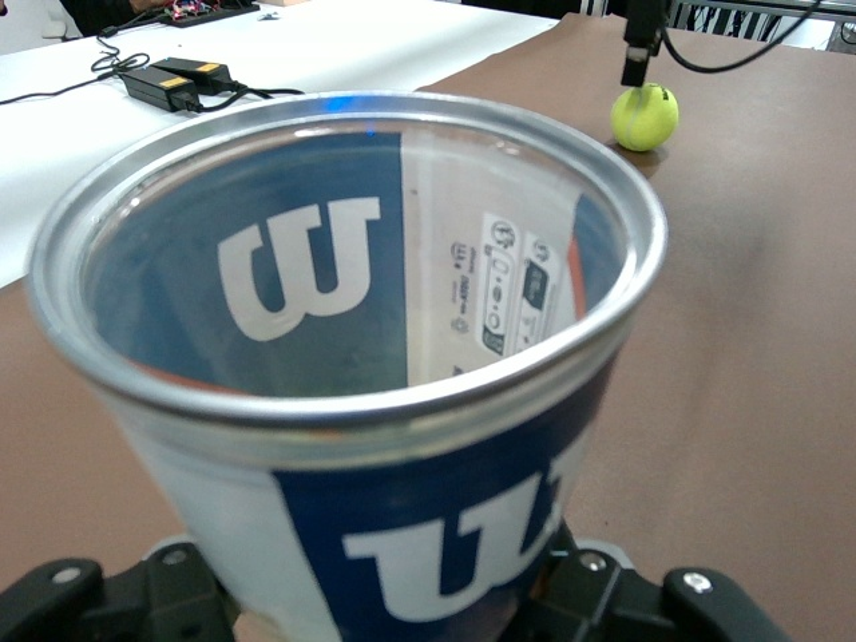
How far must I translate sideways so my jaws align with the can?
left by 1.6 centimetres
Determine the vertical component, in the gripper camera image, of the can's offset from the gripper's pointing line.
A: down by 6.8 centimetres
B: up by 6.8 centimetres
B
How far does the can lie from the point of view of this shot?
A: 15.1 centimetres
B: 7.4 centimetres
A
